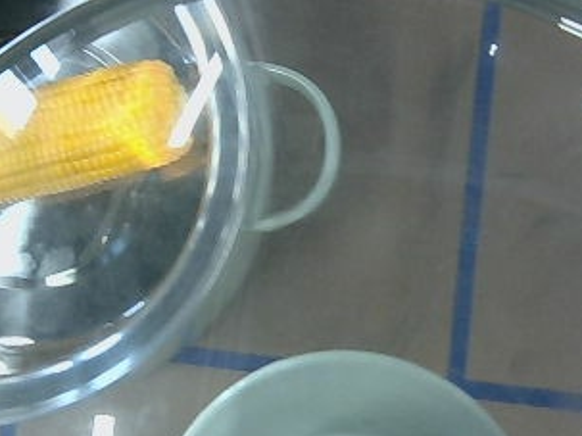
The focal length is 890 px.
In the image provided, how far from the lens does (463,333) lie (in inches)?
17.99

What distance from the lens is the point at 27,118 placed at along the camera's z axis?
0.210 meters

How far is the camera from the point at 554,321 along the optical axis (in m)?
0.454

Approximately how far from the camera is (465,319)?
1.430ft

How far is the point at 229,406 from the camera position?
0.161 meters

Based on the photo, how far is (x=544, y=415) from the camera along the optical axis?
45.5 centimetres

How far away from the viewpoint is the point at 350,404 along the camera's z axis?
0.522ft
